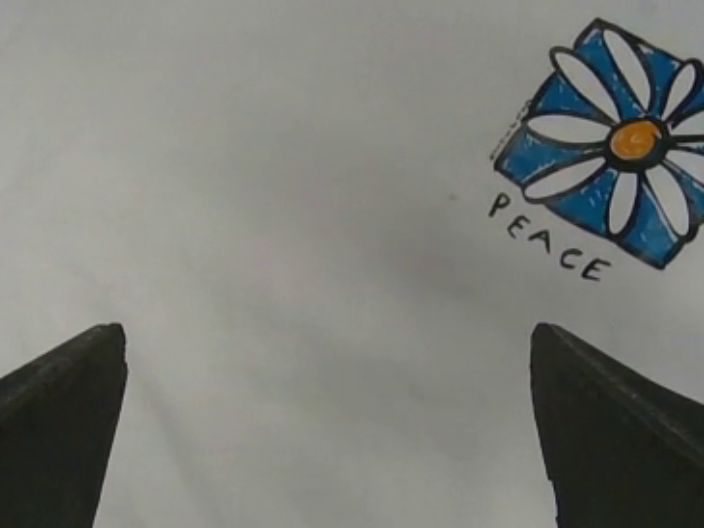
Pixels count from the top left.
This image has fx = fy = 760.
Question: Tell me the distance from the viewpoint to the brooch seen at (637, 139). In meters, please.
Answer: 0.277 meters

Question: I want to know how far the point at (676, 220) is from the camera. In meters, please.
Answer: 0.274 meters

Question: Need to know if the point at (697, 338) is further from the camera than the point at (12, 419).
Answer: Yep

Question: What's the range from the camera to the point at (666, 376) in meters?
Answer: 0.276 meters

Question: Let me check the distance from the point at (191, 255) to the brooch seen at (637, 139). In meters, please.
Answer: 0.182 meters

